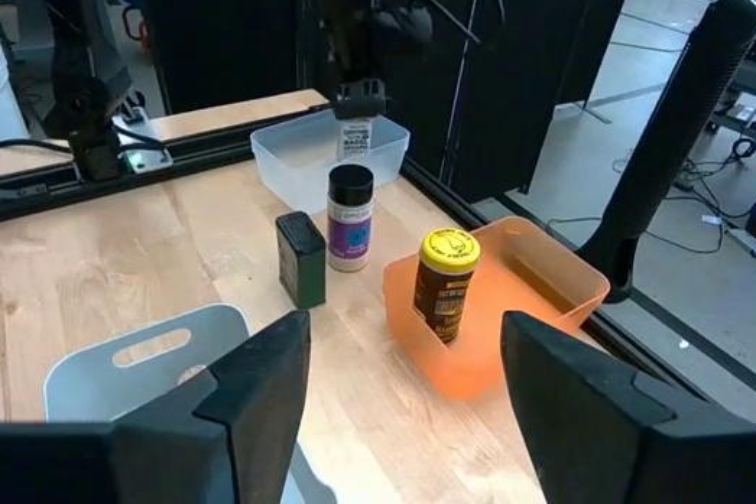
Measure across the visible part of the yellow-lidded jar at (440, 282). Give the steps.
Real size ≈ 4.4 cm
Opposite edges: (416, 275), (466, 290)
Size in the image = sqrt((466 - 416)^2 + (290 - 275)^2) = 52 px
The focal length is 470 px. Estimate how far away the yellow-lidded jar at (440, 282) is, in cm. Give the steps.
Depth = focal length * real size / size in the image = 470 * 4.4 / 52 = 39.8 cm
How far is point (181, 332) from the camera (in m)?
0.405
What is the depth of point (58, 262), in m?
0.501
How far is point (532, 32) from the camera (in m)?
1.622
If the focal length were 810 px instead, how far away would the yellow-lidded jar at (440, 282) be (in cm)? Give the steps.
Depth = focal length * real size / size in the image = 810 * 4.4 / 52 = 68.5 cm
